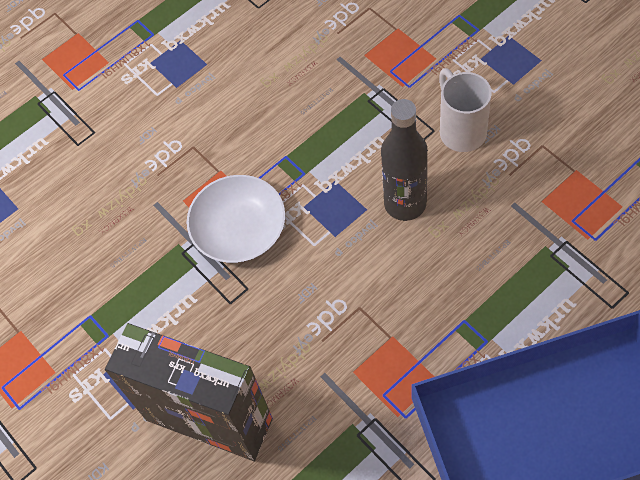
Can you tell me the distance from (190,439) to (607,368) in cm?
53.9

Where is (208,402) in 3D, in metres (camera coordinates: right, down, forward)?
(-0.122, 0.177, 1.106)

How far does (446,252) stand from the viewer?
1.383 m

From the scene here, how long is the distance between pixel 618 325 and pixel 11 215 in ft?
2.813

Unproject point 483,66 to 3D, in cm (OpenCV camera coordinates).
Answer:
(24.4, -25.9, 151.6)

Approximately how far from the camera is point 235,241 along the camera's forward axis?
4.638ft

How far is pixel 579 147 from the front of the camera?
1.439 metres

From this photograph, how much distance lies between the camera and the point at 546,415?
4.157 ft

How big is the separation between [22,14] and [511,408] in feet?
3.254

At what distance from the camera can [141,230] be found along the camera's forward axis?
1439 millimetres

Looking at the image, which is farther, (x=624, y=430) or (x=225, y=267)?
(x=225, y=267)

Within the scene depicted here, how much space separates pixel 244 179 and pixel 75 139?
281mm

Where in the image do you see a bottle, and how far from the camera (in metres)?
[404,164], 1.281 metres

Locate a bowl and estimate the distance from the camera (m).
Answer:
(235,218), 1.430 m

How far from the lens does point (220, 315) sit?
136.9cm

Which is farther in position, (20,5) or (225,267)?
(20,5)

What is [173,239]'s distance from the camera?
142.8 cm

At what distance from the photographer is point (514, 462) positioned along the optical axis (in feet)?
4.082

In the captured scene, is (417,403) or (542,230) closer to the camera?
(417,403)
